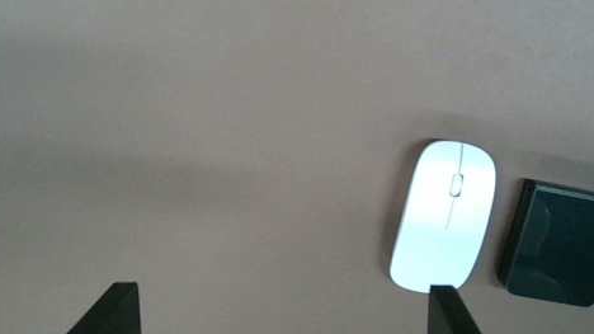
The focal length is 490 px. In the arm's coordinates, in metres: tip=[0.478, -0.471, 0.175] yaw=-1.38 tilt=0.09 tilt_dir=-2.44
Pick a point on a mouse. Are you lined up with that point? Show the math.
Mouse: at (447, 206)
Going straight down, the gripper lands at: (289, 174)
Offset right in the picture ≈ 0.104 m
Offset up in the picture ≈ -0.019 m
Picture right, in the arm's axes = (cos(yaw), sin(yaw)) = (cos(-1.38), sin(-1.38)) = (0.190, -0.982)
Picture up, in the arm's axes = (-sin(yaw), cos(yaw)) = (0.982, 0.190)
Move = offset right * picture right + offset up * picture up = 0.104 * (0.190, -0.982) + (-0.019) * (0.982, 0.190) = (0.001, -0.106) m
Target = tip + move = (0.478, -0.471) + (0.001, -0.106) = (0.479, -0.577) m
Distance to move = sqrt(0.001^2 + (-0.106)^2) = 0.106 m
Lined up (within 0.02 m)? 0.106 >= 0.02, so no
